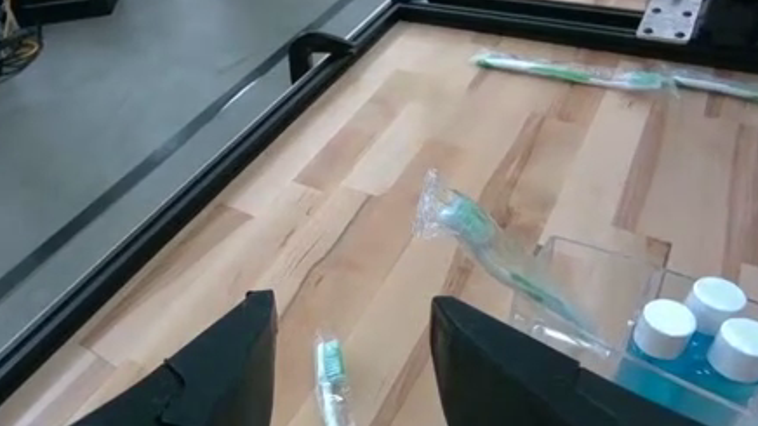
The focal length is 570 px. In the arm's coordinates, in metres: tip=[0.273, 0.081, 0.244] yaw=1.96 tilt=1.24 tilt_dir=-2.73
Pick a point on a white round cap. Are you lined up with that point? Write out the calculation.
White round cap: pixel (717, 299)
Going straight down, the gripper lands: below the picture
Gap right in the picture ~ 0.181 m
Gap up in the picture ~ 0.112 m
Picture right, in the arm's axes = (cos(yaw), sin(yaw)) = (cos(1.96), sin(1.96)) = (-0.379, 0.925)
Picture up, in the arm's axes = (-sin(yaw), cos(yaw)) = (-0.925, -0.379)
Move = gap right * picture right + gap up * picture up = 0.181 * (-0.379, 0.925) + 0.112 * (-0.925, -0.379) = (-0.172, 0.125) m
Target = tip + move = (0.273, 0.081) + (-0.172, 0.125) = (0.101, 0.206) m
Distance to move = sqrt((-0.172)**2 + 0.125**2) = 0.213 m
Lined up (within 0.02 m)? 0.213 >= 0.02, so no
